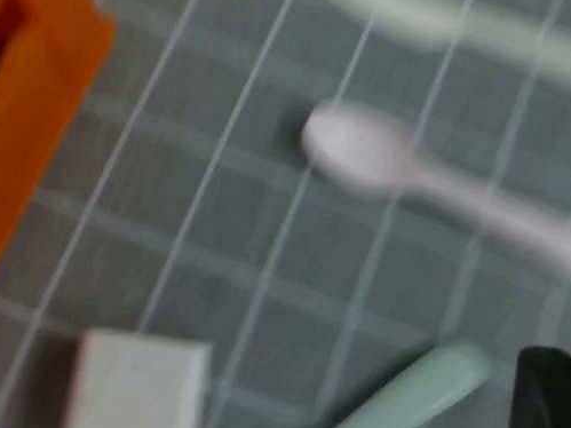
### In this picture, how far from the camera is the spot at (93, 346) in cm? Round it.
26

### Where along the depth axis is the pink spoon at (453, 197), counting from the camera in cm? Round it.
32

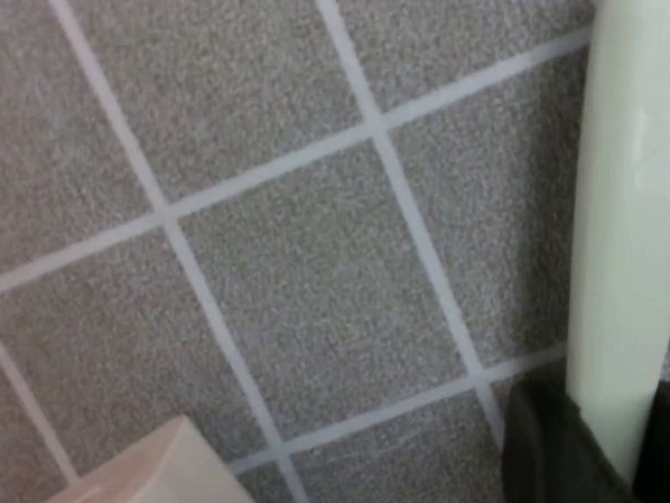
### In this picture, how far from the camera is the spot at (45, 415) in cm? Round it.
13

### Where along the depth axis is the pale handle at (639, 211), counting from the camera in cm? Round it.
10

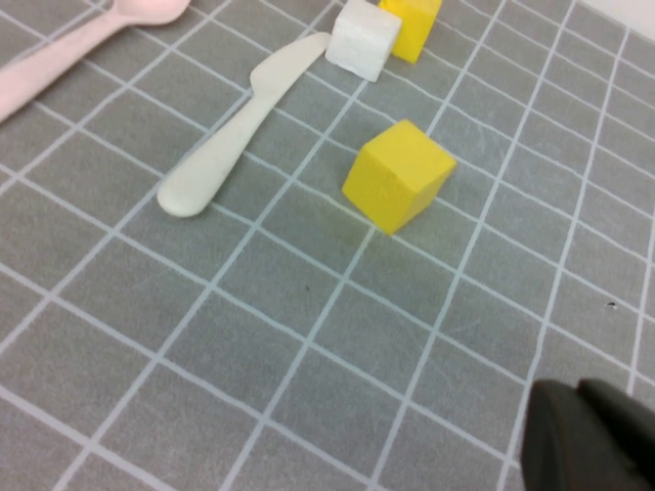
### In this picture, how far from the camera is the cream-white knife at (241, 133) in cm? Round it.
31

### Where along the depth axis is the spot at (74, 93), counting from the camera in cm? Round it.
31

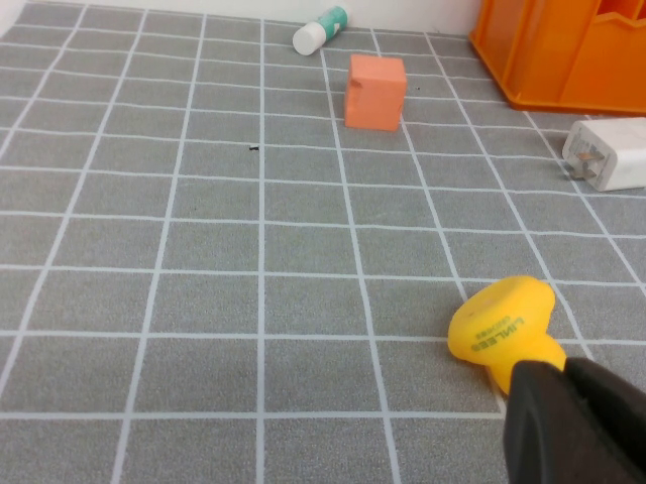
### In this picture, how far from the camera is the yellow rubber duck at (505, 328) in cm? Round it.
23

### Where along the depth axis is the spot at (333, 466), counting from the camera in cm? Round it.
22

